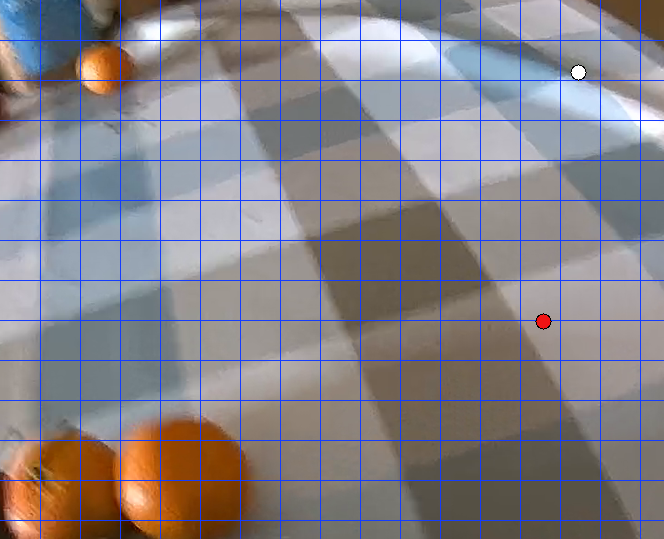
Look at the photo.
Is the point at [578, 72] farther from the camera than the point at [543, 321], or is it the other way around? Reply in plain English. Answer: Of the point at [578, 72] and the point at [543, 321], the more remote from the camera is the point at [578, 72].
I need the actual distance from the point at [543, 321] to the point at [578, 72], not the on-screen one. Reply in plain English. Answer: The direct distance between the point at [543, 321] and the point at [578, 72] works out to 7.8 inches.
